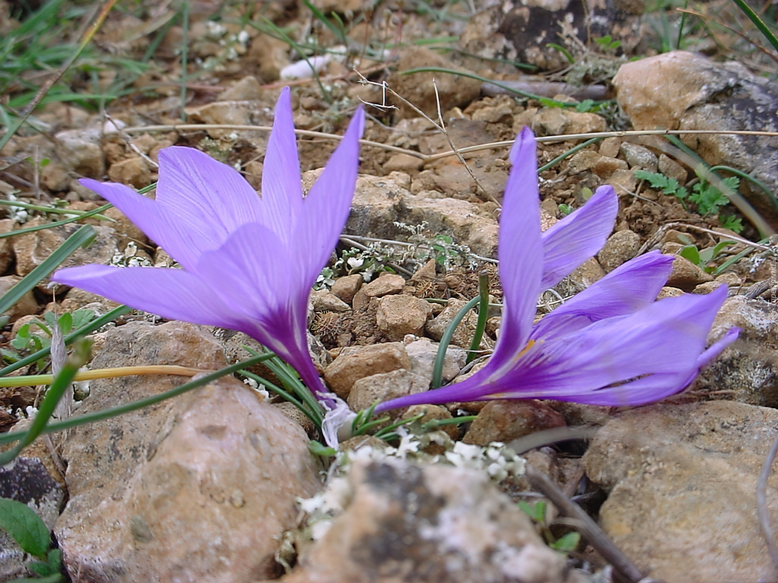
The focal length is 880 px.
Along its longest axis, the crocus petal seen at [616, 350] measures 4.5 centimeters.
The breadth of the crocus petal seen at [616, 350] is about 1.5 centimeters.
